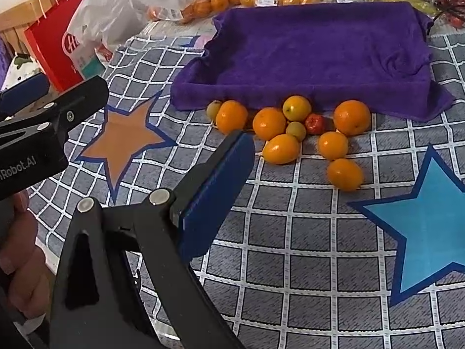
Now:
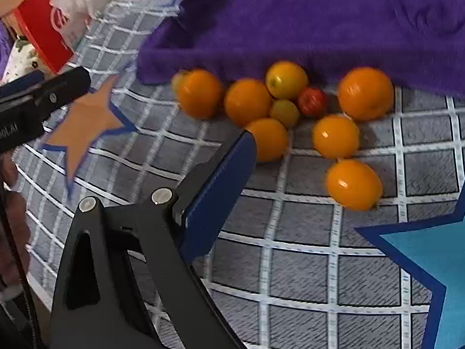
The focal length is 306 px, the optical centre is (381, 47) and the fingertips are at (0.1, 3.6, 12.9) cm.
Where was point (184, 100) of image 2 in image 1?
[221, 122]
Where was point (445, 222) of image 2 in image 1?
[405, 198]
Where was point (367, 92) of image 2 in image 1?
[353, 116]
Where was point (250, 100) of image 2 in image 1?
[272, 122]
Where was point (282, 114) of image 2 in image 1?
[295, 131]
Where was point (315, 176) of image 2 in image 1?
[318, 172]
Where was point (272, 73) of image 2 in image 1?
[286, 103]
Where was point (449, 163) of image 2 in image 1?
[408, 162]
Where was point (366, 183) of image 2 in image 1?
[353, 172]
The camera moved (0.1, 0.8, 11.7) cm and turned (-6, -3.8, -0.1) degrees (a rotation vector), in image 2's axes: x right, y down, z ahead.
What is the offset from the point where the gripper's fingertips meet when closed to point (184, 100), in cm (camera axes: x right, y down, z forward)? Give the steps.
In image 1: (221, 122)
Lens distortion: too large to triangulate
Estimated depth: about 21.8 cm
Right of the camera: about -16.8 cm
Down from the camera: about 4.5 cm
From the fingertips = (right, down, depth) - fingertips = (-16.8, 4.5, 21.8) - (0.1, 3.6, 12.9) = (-16.9, 0.9, 8.9) cm
If I closed now, would that point be between the fingertips? no
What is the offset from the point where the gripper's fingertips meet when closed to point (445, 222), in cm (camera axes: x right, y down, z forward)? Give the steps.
In image 1: (405, 198)
Lens distortion: large, but it mostly cancels out here
Corrected for the turn = (405, 198) rotated by (6, 3.8, 0.1) degrees = (424, 161)
Disparity in y = 161 - 222 = -61 px
Pixels from centre = 161 - 47 = 114 px
Depth = (focal length * move down - pixels from centre * move ahead) / disparity = (306 * 0.8 - 114 * 11.7) / (-61) = (244.8 - 1333.8) / (-61) = -1089 / (-61) = 17.9 cm
Right of the camera: about 4.3 cm
Down from the camera: about 11.8 cm
From the fingertips = (right, down, depth) - fingertips = (4.3, 11.8, 17.9) - (0.1, 3.6, 12.9) = (4.2, 8.2, 5.0) cm
If I closed now, would that point be between the fingertips? no
